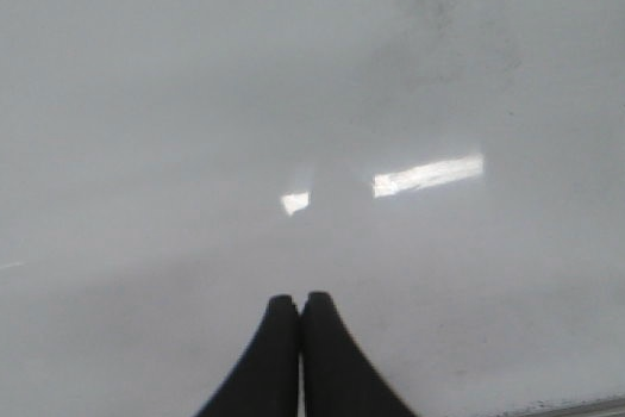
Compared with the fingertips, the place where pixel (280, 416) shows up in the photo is lower.
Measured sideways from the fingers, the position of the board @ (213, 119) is 3 cm to the left.
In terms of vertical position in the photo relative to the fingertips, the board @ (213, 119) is further up.
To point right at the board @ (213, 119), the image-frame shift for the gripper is up.
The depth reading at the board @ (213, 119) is 20 cm.
